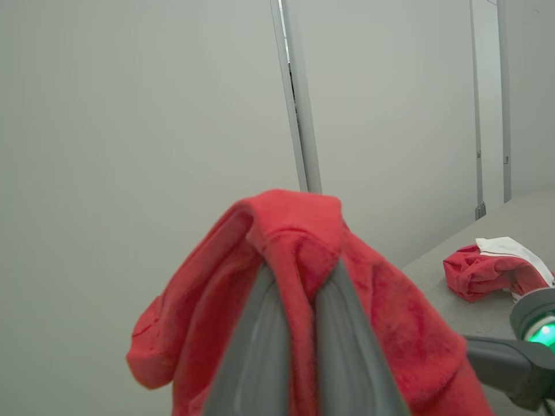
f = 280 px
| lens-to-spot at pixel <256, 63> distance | 26.0 inches. |
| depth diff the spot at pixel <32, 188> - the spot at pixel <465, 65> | -25.4 inches. |
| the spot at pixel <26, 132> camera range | 18.7 inches. |
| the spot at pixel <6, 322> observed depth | 19.4 inches. |
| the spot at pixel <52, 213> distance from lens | 20.0 inches. |
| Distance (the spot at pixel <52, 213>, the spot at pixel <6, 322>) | 7.5 inches. |
